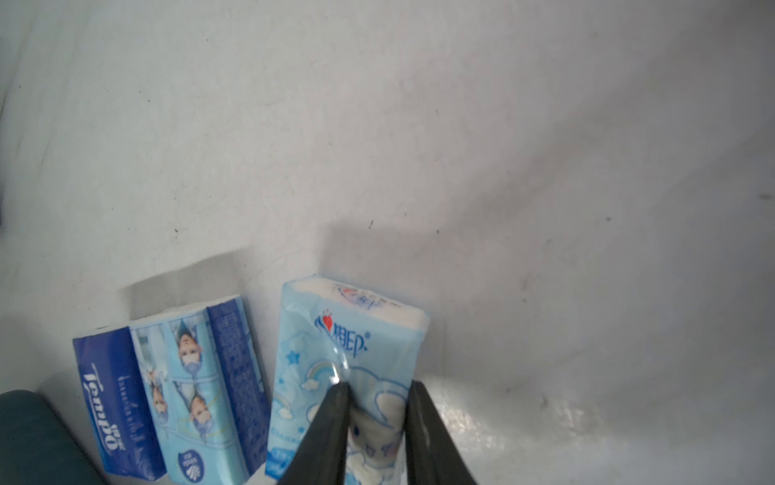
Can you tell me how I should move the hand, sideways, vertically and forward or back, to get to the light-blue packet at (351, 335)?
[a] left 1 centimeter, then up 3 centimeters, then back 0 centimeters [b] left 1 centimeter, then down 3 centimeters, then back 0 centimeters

[a] left 1 centimeter, then up 3 centimeters, then back 0 centimeters

